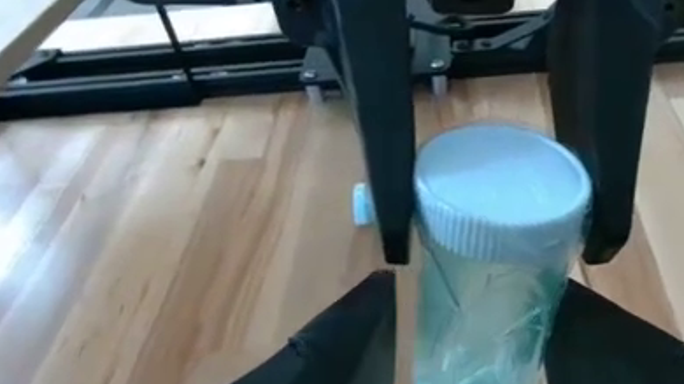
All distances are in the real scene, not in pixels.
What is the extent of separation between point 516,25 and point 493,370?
0.459 m

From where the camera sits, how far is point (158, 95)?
1.751ft

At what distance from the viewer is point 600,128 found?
0.318 feet

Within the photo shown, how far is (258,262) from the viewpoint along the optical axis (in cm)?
37.5

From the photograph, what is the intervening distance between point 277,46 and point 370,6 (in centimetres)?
46.2

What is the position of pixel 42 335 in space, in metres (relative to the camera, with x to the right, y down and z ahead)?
(-0.177, 0.087, 0.366)

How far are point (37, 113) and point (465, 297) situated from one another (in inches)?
22.49

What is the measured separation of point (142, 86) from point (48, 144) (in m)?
0.093

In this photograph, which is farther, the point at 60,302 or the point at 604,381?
the point at 60,302

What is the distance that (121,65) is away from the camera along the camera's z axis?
570mm

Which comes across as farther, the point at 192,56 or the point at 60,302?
the point at 192,56

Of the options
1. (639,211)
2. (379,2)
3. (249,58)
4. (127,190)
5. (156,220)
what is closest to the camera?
(379,2)

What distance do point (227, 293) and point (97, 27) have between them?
43.4 cm

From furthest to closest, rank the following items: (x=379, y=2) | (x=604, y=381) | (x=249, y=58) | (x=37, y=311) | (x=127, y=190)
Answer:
(x=249, y=58) > (x=127, y=190) > (x=37, y=311) > (x=379, y=2) > (x=604, y=381)

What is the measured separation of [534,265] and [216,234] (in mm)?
341

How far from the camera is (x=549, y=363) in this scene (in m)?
0.092

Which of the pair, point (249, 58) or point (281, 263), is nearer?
point (281, 263)

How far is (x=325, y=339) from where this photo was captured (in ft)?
0.249

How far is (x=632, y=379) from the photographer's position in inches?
2.50

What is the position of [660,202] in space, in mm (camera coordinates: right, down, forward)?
(203, 7, 338)

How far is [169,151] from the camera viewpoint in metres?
0.486

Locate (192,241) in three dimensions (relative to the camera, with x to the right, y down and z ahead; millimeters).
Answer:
(-99, 33, 402)

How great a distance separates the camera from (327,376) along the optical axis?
0.066 meters
